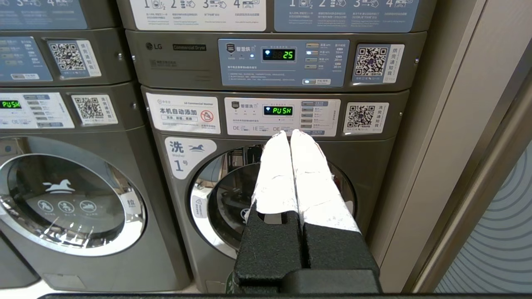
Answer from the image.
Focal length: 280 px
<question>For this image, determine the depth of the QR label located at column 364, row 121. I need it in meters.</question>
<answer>About 0.694 m.</answer>
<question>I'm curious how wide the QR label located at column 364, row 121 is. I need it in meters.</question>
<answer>0.103 m or so.</answer>
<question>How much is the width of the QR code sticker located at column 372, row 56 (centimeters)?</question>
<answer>Around 6.6 cm, I'd say.</answer>
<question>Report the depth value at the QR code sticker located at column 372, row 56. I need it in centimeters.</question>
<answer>I'd estimate 59.9 cm.</answer>
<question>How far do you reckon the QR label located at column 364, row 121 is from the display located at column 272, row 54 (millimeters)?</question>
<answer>Around 288 mm.</answer>
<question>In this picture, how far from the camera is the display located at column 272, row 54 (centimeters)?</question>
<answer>Around 59.7 cm.</answer>
